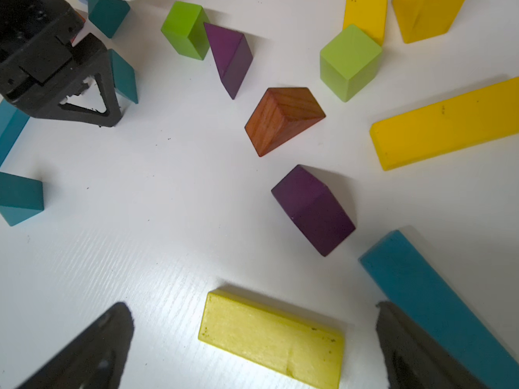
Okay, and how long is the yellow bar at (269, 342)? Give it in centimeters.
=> 8.9 centimeters.
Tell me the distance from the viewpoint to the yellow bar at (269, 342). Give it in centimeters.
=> 16.1 centimeters.
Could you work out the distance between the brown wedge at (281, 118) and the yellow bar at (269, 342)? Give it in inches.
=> 5.3 inches.
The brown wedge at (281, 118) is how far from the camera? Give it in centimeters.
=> 17.8 centimeters.
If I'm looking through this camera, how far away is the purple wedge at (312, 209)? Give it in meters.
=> 0.162 meters.
